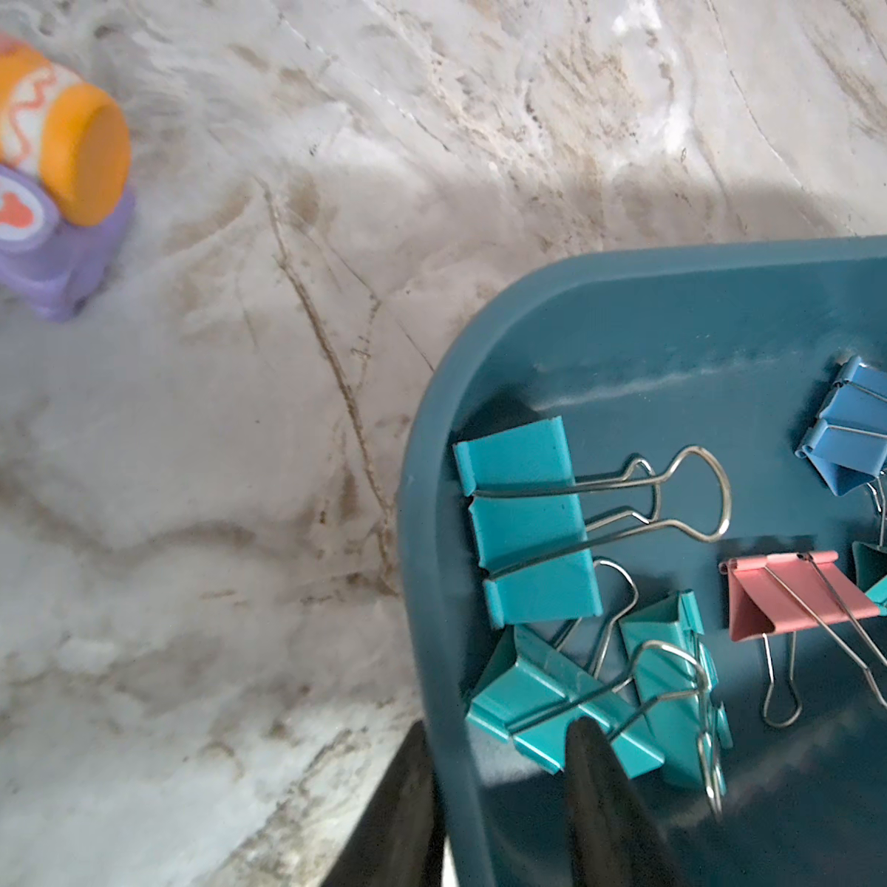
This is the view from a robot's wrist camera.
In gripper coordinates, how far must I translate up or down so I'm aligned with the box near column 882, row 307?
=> up 5.6 cm
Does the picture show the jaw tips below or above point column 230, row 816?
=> above
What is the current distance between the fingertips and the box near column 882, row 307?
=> 16.9 cm
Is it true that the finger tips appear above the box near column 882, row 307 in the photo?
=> no
